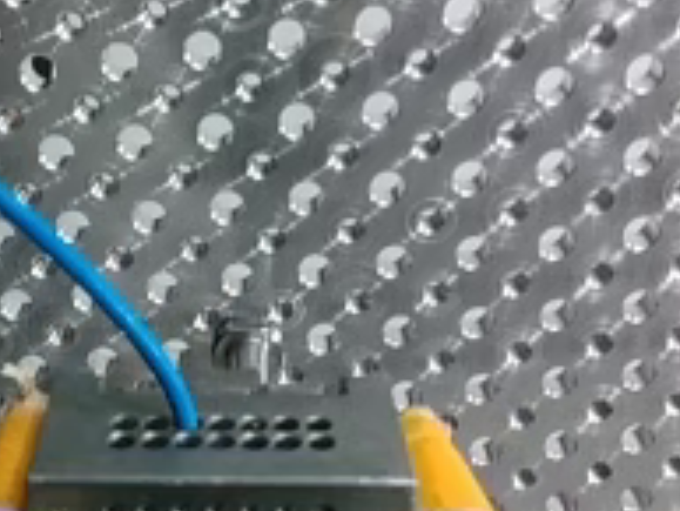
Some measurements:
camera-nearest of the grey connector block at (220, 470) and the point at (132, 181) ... grey connector block at (220, 470)
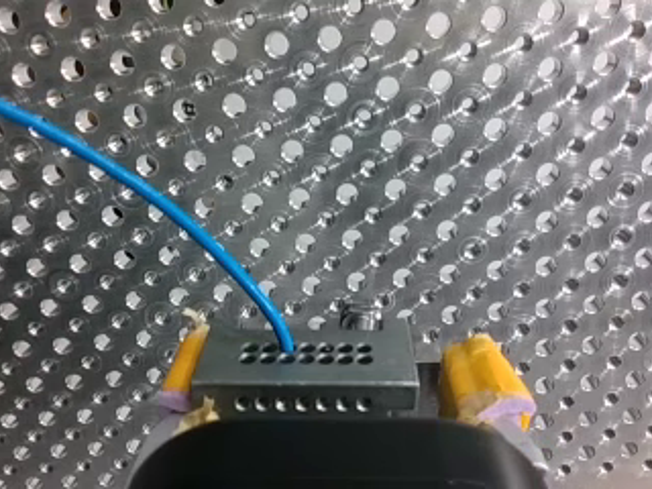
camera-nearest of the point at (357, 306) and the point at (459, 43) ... point at (459, 43)
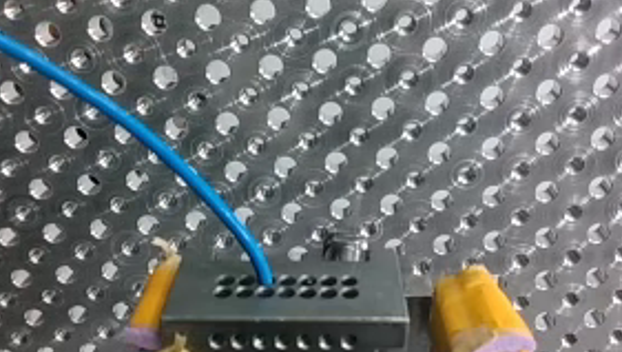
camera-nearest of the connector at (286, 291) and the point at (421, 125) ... connector at (286, 291)
